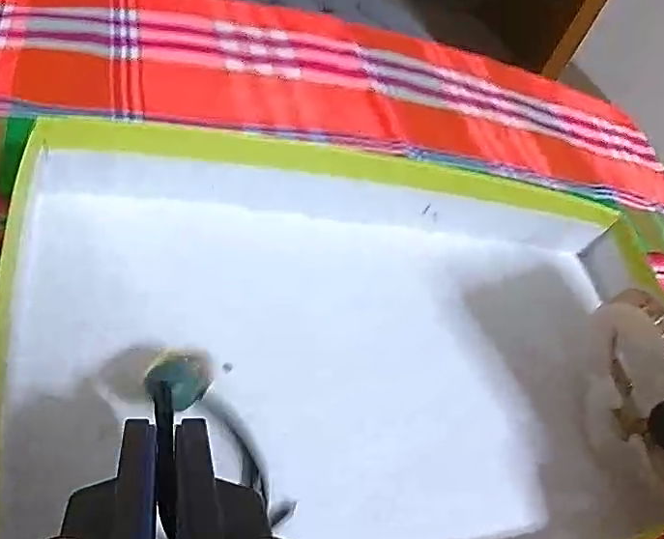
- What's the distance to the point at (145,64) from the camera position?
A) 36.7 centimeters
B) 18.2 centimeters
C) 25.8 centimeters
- C
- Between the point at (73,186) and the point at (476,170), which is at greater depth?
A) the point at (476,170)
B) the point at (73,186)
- A
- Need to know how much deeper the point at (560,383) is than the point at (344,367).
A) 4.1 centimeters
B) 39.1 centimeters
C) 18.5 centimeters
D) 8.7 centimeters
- A
